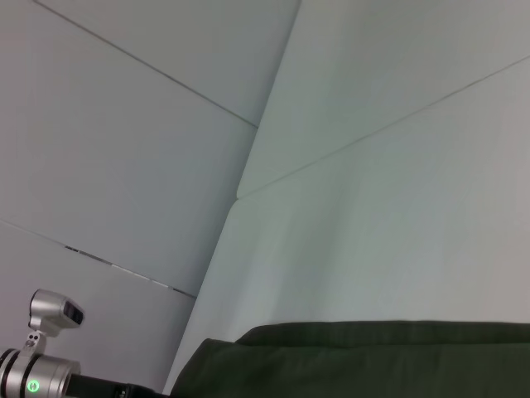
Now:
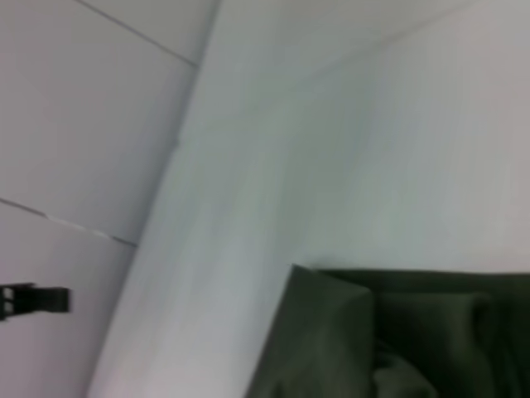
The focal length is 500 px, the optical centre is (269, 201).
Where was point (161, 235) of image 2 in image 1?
[218, 286]
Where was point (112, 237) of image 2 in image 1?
[172, 288]
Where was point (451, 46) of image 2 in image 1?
[506, 99]
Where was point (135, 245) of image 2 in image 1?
[194, 297]
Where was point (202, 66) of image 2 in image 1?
[261, 126]
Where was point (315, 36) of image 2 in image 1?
[370, 94]
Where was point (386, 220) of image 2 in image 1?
[445, 269]
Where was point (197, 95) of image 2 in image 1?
[256, 153]
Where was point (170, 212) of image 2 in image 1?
[228, 263]
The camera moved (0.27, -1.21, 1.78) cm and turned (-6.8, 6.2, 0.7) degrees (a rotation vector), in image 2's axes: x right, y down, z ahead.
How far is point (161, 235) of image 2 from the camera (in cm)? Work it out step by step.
Same point in image 1: (218, 286)
Lens distortion: small
Without the rotation = (218, 286) rotated by (6.8, -6.2, -0.7) degrees = (164, 228)
Shift in y = 228 - 235 = -7 px, too small to triangulate
Depth ≈ 86.2 cm
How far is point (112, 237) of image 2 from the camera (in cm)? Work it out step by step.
Same point in image 1: (172, 288)
Lens distortion: small
Without the rotation = (172, 288) rotated by (6.8, -6.2, -0.7) degrees = (117, 231)
Shift in y = 231 - 237 = -6 px, too small to triangulate
Depth ≈ 97.9 cm
